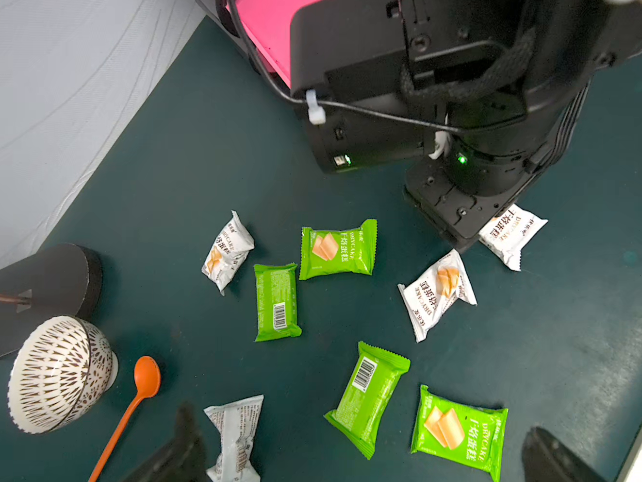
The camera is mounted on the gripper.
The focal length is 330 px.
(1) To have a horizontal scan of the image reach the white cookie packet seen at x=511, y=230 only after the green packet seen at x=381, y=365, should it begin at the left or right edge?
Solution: left
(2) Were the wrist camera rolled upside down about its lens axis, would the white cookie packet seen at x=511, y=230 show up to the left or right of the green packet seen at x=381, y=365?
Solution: left
